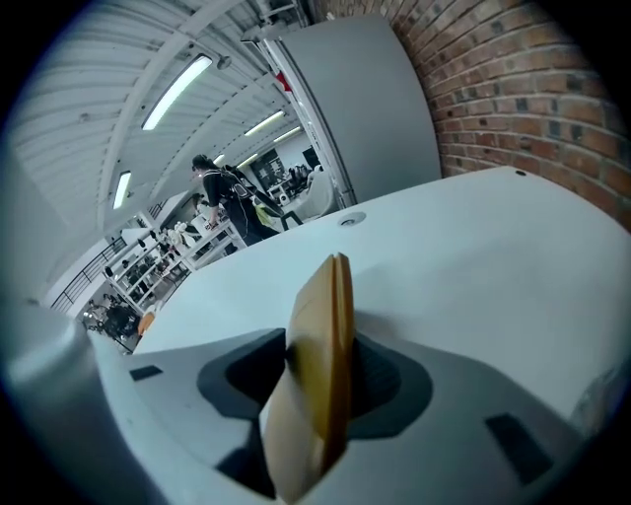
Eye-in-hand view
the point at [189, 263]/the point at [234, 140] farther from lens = the point at [234, 140]
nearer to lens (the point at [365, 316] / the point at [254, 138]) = the point at [365, 316]
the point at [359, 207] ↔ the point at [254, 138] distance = 5.79 m
